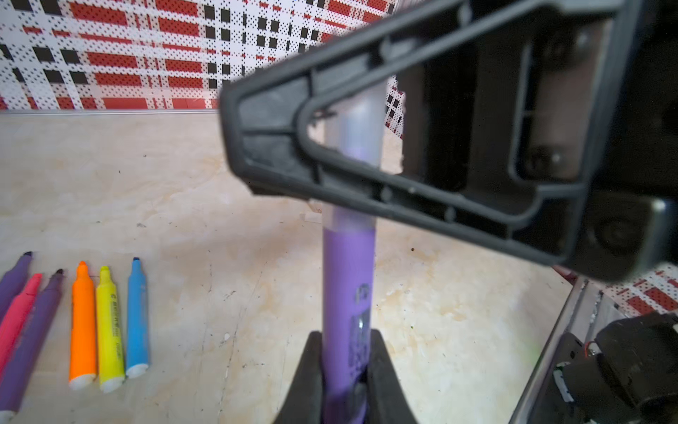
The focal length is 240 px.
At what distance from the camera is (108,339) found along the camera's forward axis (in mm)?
215

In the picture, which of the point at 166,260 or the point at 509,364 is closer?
the point at 166,260

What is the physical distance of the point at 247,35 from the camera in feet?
1.790

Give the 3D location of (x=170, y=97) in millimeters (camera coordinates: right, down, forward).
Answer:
(-390, -239, 539)

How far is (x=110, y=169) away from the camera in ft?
1.167

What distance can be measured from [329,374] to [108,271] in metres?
0.315

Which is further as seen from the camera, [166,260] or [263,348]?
[166,260]

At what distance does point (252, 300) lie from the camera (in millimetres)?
289

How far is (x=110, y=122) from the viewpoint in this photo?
424 millimetres

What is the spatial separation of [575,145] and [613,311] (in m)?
0.682

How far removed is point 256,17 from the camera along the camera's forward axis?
0.531 meters

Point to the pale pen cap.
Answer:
(359, 132)

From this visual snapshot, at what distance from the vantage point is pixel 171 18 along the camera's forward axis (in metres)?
0.456

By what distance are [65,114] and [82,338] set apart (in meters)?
0.407

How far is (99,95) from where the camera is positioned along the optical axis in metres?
0.467

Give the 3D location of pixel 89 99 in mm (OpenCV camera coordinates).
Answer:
(-492, -201, 462)

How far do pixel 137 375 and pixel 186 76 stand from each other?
0.551m

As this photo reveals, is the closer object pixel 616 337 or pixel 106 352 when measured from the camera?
pixel 106 352
